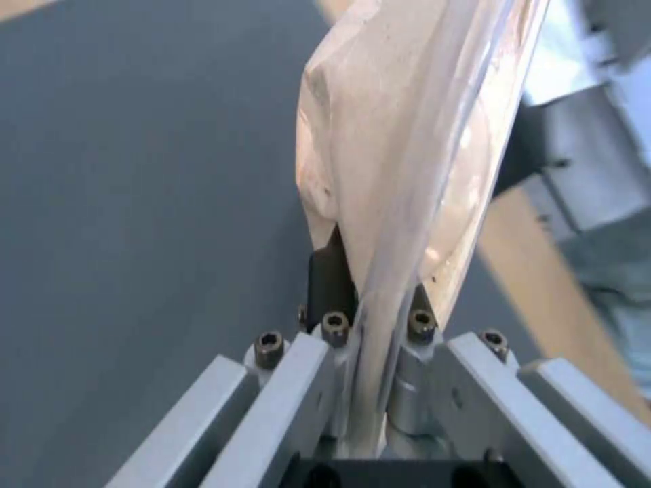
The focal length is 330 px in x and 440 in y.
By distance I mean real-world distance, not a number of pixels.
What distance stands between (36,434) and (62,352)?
0.087 ft

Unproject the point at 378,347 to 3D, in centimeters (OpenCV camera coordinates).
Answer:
(1.7, 2.3, 10.0)

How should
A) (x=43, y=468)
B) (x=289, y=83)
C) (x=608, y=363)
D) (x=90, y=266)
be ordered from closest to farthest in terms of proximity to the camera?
1. (x=43, y=468)
2. (x=90, y=266)
3. (x=289, y=83)
4. (x=608, y=363)

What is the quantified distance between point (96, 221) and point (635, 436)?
21.9 centimetres

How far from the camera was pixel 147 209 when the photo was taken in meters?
0.194

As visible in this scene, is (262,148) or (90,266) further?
(262,148)

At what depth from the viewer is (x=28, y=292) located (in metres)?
0.151

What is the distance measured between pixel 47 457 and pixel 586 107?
2831 millimetres

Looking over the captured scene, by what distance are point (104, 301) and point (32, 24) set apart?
12.6cm

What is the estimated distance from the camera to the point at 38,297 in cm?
15.3

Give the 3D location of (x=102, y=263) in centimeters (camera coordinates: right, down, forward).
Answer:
(-11.7, 0.6, 17.2)

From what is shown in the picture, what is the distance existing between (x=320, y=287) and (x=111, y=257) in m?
0.125

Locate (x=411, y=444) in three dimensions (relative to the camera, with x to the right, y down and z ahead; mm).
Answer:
(28, 47, 105)

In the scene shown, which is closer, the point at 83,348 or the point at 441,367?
the point at 441,367

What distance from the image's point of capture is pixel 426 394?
99 millimetres

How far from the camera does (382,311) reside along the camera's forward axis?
9.8 centimetres

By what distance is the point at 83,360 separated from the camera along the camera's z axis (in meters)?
0.156

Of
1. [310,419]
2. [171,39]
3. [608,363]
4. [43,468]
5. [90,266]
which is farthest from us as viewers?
[608,363]

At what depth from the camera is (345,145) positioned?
0.405 feet

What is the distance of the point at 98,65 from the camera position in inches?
7.84

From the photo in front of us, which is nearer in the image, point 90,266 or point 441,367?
point 441,367

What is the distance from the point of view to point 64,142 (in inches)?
6.95

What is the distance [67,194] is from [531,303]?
57.4cm
